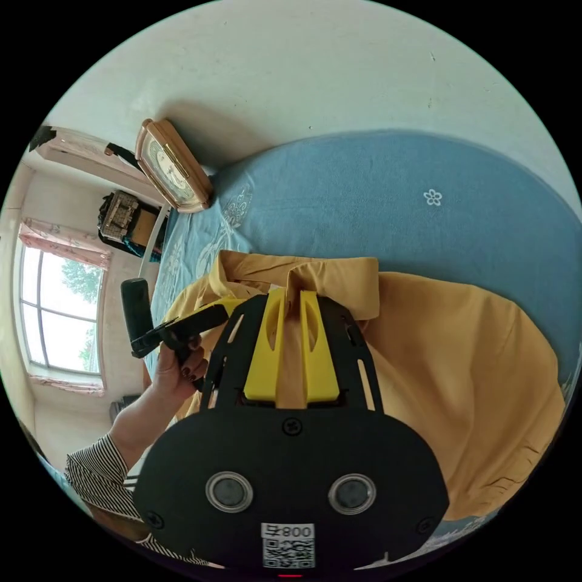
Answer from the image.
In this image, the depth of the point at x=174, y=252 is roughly 0.61 m.
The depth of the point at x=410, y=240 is 0.16 m.
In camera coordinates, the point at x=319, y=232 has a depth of 0.23 m.
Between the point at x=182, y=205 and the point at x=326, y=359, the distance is 0.83 m.
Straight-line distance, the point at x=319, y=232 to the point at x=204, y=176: 0.46 m.
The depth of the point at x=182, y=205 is 0.58 m.
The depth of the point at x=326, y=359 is 0.07 m.
